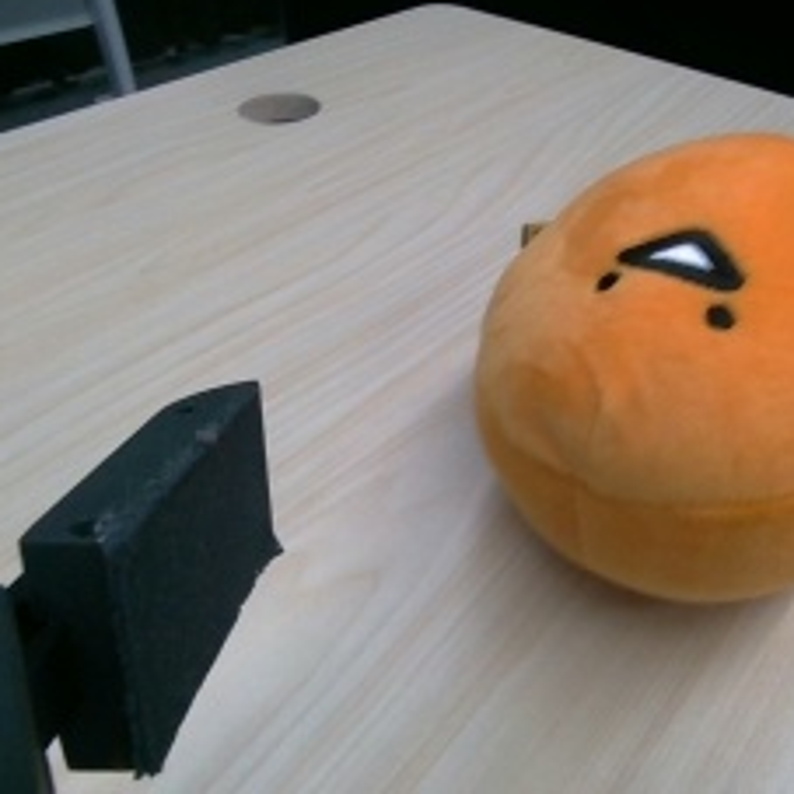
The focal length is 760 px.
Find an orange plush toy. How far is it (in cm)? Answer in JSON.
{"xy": [739, 285], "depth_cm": 16.5}
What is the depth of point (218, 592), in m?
0.084
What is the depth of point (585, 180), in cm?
41.1
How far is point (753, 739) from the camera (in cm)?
18.9
